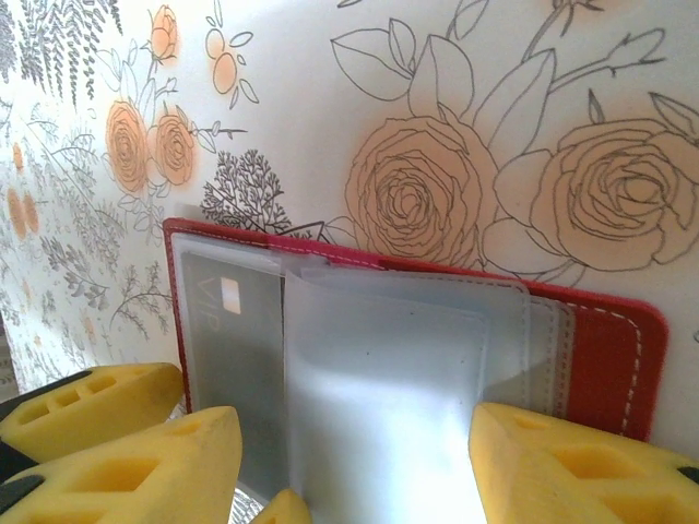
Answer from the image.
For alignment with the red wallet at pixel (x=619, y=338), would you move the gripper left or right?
right
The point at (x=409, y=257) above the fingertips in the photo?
yes
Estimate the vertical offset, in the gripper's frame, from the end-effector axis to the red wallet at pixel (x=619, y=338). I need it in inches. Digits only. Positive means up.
1.1
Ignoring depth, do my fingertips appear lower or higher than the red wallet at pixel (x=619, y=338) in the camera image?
lower
